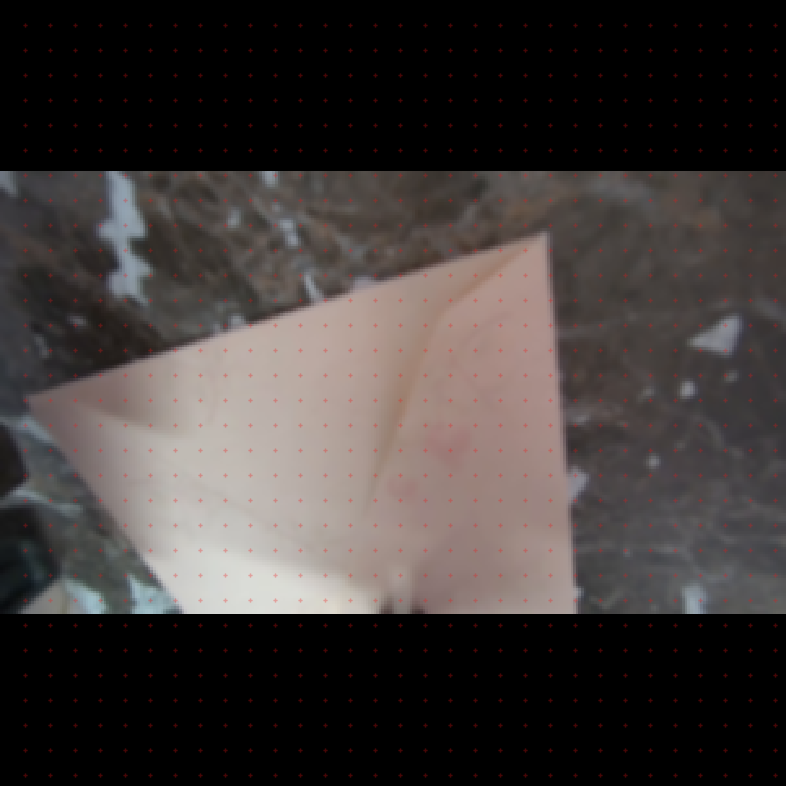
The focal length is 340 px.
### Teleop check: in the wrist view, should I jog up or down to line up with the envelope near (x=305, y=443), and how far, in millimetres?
Around 49 millimetres up, I think.

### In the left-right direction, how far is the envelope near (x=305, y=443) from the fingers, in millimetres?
I'd say 19 millimetres to the left.

